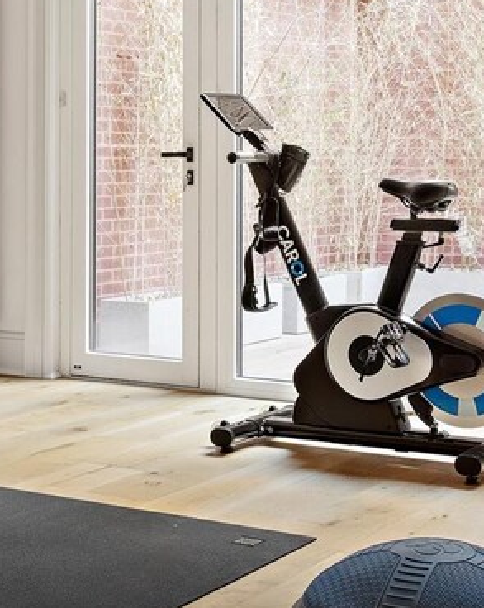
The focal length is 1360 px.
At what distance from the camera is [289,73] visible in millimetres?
5720

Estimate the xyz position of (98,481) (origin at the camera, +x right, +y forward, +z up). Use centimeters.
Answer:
(-45, 432, -56)

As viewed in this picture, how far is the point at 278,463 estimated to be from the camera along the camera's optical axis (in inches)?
182

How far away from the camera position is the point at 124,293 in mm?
6189

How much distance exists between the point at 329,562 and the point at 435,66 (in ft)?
8.38

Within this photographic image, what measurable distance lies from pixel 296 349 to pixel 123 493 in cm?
174

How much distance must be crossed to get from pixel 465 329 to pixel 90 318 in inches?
89.2

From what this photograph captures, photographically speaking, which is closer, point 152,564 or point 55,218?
point 152,564

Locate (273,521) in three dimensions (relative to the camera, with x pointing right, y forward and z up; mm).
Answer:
(88, 3850, -607)

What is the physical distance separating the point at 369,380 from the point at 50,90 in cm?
240

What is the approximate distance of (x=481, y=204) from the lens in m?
5.27

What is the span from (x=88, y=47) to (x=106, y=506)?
111 inches

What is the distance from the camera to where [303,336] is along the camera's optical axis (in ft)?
18.9

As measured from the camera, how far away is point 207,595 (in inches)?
125

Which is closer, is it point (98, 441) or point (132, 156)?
point (98, 441)

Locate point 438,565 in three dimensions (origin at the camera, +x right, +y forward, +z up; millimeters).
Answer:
(404, 2833, -537)

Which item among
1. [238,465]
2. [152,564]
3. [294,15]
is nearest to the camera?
[152,564]

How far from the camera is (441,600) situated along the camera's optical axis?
275 cm

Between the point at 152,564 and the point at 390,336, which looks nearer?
the point at 152,564

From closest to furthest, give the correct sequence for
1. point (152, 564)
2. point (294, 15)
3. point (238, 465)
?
point (152, 564) → point (238, 465) → point (294, 15)

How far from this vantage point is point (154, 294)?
6109mm

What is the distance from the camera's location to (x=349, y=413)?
15.6 ft

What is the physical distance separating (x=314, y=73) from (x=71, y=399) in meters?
1.72
